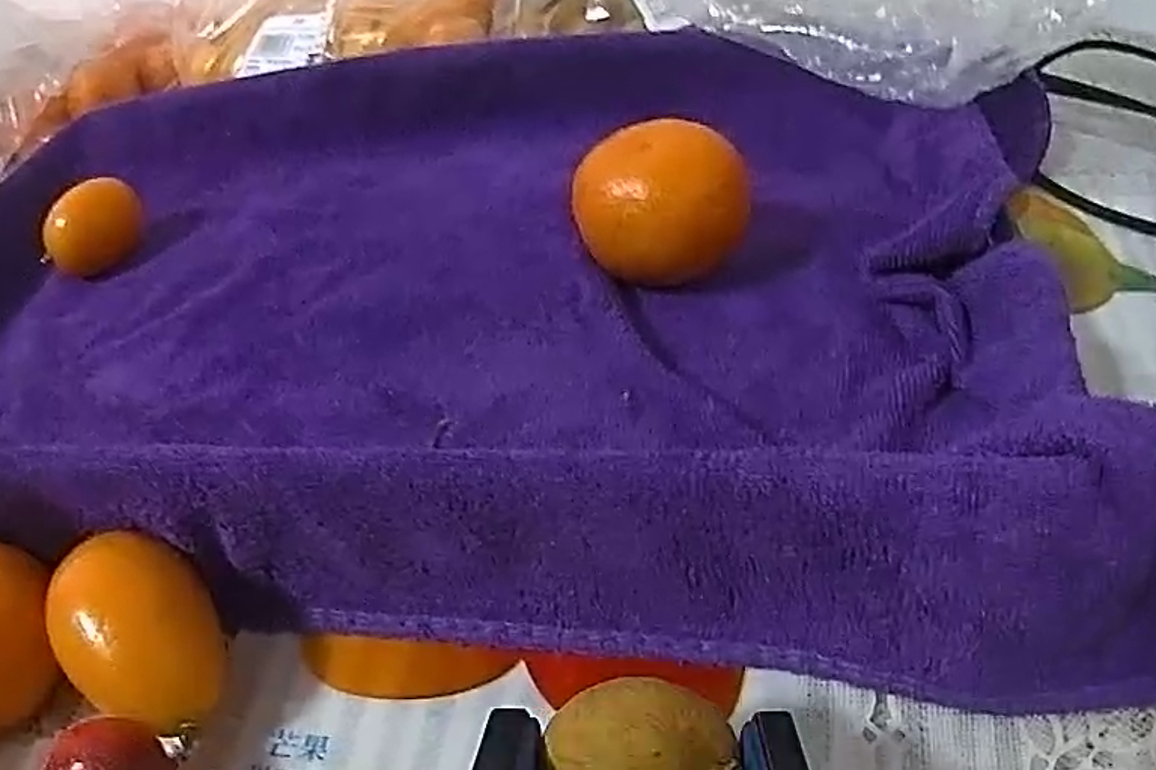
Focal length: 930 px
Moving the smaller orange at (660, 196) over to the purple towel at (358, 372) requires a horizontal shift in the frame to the left.
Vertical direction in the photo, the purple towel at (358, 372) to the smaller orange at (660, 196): up.
